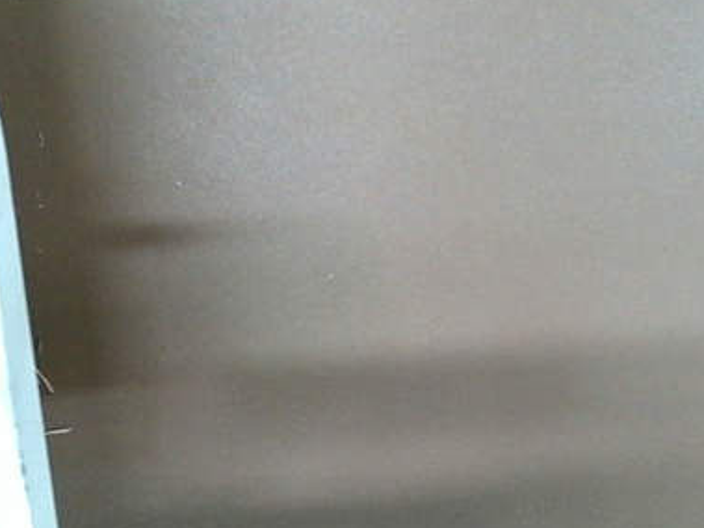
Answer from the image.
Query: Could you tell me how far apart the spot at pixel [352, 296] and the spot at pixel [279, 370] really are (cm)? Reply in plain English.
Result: roughly 4.2 cm
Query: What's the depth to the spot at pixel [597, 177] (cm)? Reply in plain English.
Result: It's about 29.2 cm away.
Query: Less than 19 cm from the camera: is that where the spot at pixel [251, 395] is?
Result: no
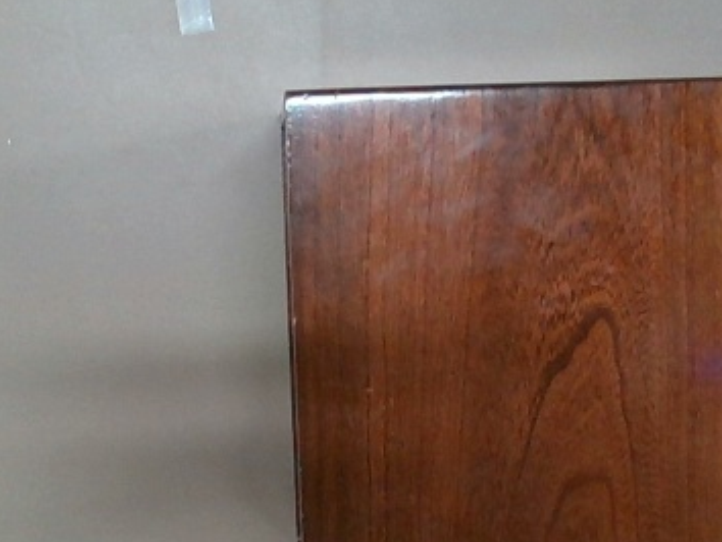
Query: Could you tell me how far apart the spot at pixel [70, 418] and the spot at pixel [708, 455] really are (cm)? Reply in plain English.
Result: roughly 44.0 cm
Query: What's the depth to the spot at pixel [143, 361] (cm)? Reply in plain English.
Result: It's about 59.6 cm away.
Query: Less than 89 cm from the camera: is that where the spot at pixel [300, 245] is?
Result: yes
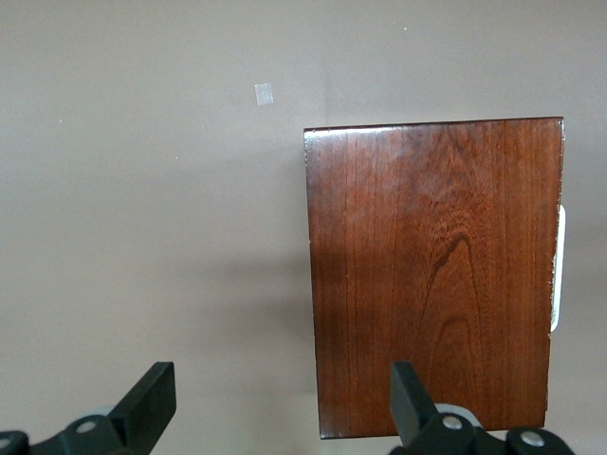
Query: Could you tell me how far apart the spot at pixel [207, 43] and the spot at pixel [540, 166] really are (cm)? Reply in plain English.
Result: roughly 46.7 cm
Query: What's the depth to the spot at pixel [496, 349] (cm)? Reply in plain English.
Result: It's about 39.5 cm away.
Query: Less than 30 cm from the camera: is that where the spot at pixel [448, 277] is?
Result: no
